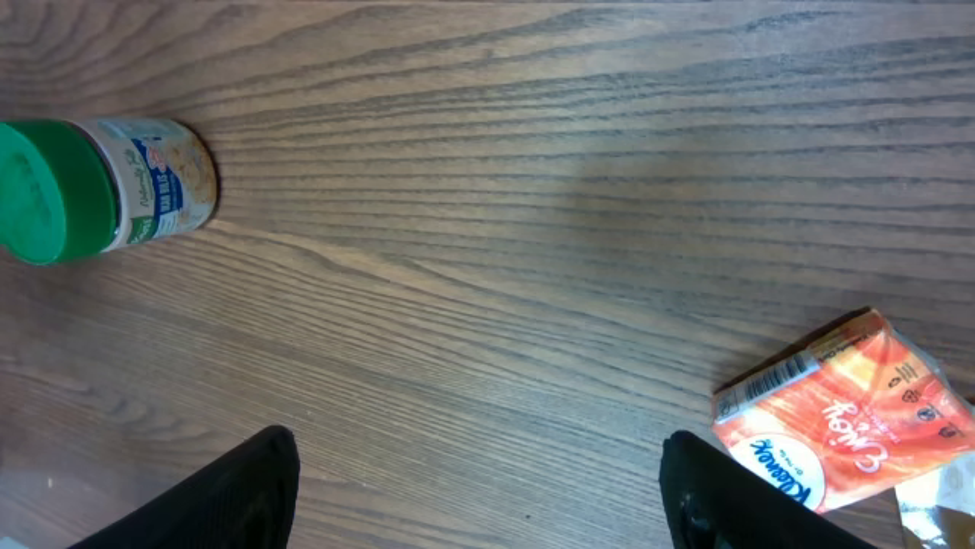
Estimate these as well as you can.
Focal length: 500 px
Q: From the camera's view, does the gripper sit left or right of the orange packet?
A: Left.
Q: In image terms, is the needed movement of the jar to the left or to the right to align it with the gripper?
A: Right.
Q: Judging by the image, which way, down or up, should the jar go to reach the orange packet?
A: Down.
